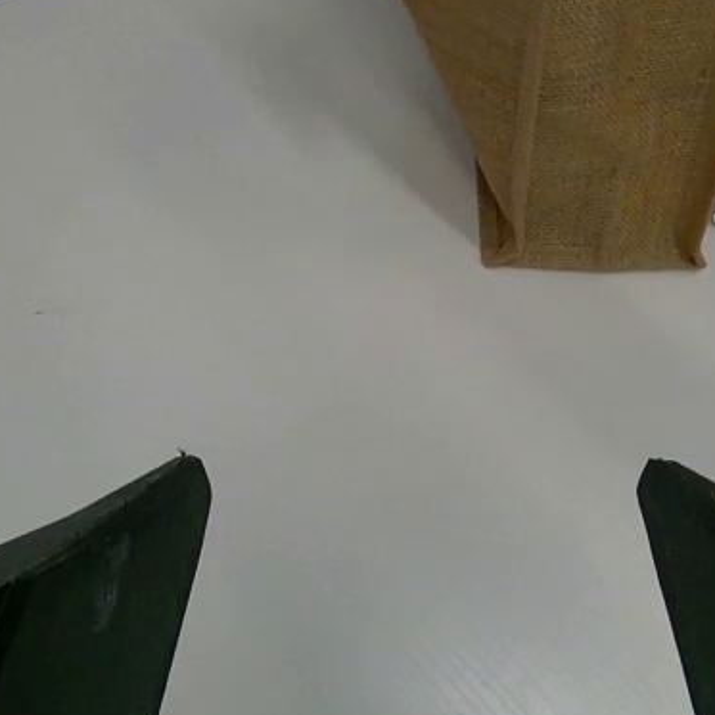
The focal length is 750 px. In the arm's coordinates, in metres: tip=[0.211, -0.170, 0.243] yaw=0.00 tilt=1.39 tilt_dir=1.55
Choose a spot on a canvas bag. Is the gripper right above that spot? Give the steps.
Canvas bag: pixel (599, 45)
Where the gripper would land: (381, 670)
Gap right in the image ≈ 0.091 m
Gap up in the image ≈ 0.275 m
Image right, in the arm's axes = (cos(yaw), sin(yaw)) = (cos(0.00), sin(0.00)) = (1.000, 0.000)
Image up, in the arm's axes = (-sin(yaw), cos(yaw)) = (0.000, 1.000)
Move = gap right * image right + gap up * image up = 0.091 * (1.000, 0.000) + 0.275 * (0.000, 1.000) = (0.091, 0.275) m
Goal = tip + move = (0.211, -0.170) + (0.091, 0.275) = (0.302, 0.105) m
Distance to move = sqrt(0.091^2 + 0.275^2) = 0.290 m
Lined up (within 0.02 m)? 0.290 >= 0.02, so no
